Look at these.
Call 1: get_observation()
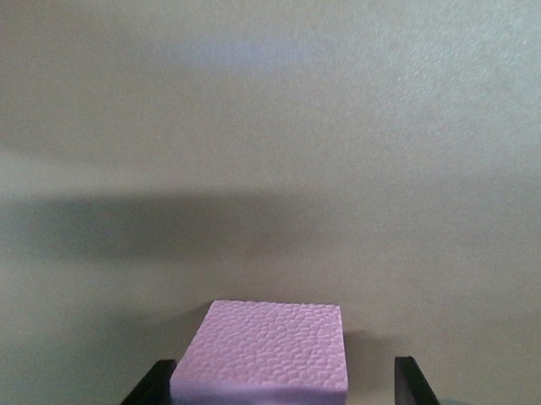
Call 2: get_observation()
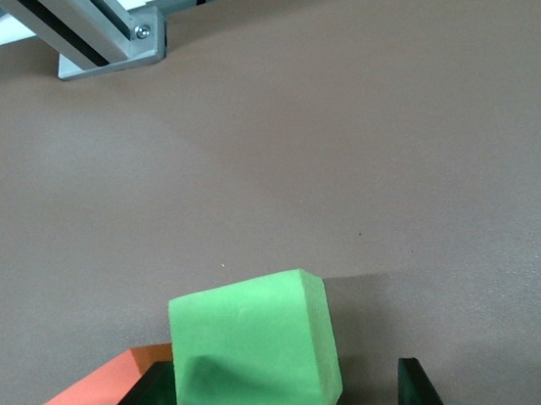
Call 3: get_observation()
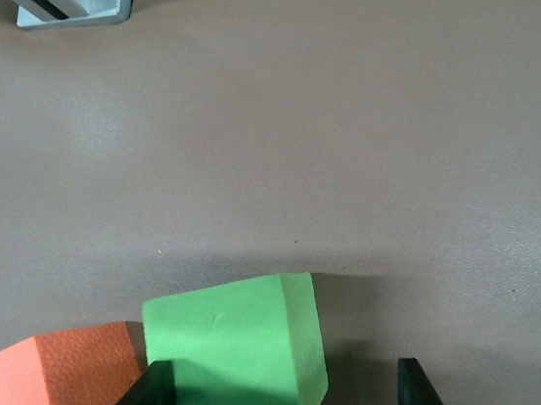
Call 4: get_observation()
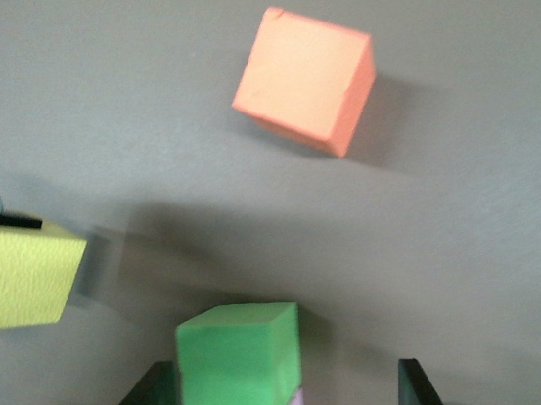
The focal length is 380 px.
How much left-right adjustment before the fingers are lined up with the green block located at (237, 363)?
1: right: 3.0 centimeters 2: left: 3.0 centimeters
2
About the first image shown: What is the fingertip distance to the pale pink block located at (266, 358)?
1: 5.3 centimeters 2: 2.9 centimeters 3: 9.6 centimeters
2
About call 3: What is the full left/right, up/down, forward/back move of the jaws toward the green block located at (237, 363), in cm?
Left: 1.7 centimeters / up: 1.2 centimeters / back: 2.3 centimeters.
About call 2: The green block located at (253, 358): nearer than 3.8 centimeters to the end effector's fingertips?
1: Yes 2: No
1
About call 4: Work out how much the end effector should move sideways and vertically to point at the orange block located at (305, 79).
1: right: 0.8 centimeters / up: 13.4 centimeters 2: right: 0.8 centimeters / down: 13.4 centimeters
1
